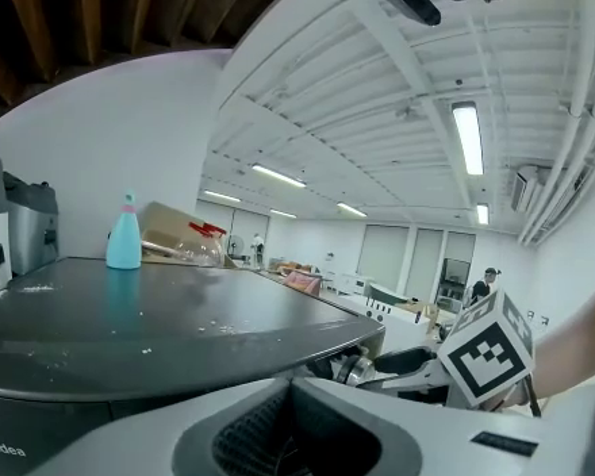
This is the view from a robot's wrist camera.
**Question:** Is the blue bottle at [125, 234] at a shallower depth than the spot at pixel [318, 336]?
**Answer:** no

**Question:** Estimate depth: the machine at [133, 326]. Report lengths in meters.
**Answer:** 0.16 m or so.

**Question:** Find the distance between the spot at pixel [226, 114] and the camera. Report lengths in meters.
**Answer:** 2.54 m, roughly.

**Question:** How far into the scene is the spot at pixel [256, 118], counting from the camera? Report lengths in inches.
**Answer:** About 102 in.

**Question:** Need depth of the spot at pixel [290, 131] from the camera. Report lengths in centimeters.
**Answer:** Roughly 282 cm.

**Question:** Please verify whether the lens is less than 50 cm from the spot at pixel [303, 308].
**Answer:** yes

